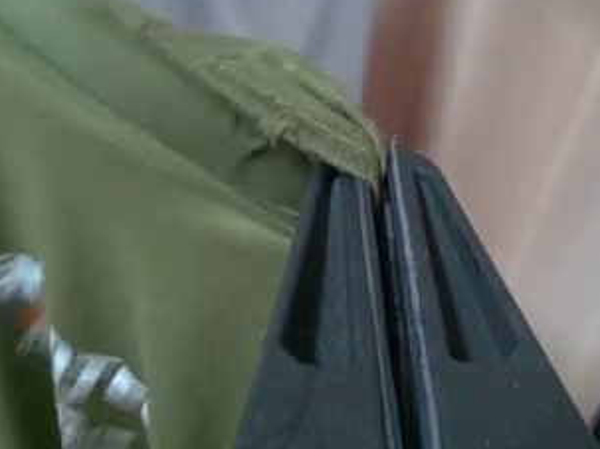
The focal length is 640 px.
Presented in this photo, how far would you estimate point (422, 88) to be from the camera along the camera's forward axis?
2.026 feet

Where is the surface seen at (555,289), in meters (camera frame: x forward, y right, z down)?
(0.658, 0.266, 0.068)

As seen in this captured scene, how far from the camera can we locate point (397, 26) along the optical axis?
603mm

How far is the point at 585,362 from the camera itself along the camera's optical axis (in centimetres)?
68.3

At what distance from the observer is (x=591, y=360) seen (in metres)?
0.676

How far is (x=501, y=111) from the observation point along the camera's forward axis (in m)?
0.584

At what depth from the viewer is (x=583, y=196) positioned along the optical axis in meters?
0.588

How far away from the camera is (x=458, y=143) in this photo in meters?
0.627

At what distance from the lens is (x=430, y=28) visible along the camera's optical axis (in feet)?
1.898

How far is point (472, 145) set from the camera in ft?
2.033
